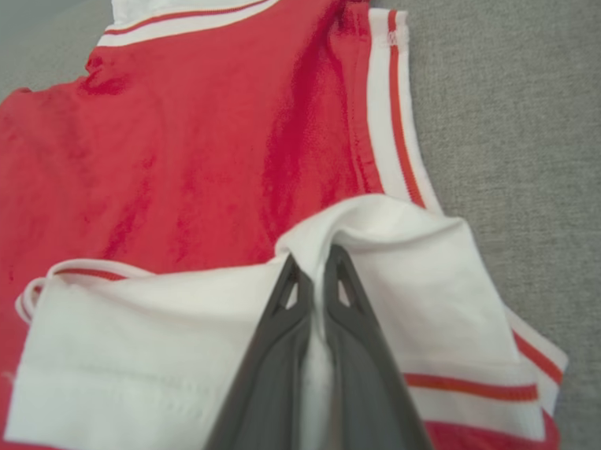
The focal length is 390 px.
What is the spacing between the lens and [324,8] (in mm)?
173

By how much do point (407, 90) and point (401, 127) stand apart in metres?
0.018

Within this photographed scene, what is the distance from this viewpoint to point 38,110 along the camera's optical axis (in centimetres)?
23.8

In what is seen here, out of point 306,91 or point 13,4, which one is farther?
point 13,4

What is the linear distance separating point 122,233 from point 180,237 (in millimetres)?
34

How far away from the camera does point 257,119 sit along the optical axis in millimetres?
169

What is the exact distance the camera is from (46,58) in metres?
0.301

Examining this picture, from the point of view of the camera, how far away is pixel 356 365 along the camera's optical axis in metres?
0.070

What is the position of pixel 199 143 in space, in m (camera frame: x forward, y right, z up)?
(0.183, -0.047, 0.038)

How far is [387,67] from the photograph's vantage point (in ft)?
0.517

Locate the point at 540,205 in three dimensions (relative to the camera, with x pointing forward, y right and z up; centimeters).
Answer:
(12.5, 7.7, 0.6)

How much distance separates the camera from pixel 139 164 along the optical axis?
195 mm

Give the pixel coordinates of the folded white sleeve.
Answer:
[235, 351]

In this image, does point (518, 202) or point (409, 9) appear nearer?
point (518, 202)

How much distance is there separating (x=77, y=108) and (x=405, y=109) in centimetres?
19.5

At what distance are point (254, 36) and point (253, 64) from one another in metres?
0.019

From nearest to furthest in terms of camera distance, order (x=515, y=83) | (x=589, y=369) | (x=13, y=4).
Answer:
(x=589, y=369)
(x=515, y=83)
(x=13, y=4)

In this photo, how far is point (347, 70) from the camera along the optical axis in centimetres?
16.4
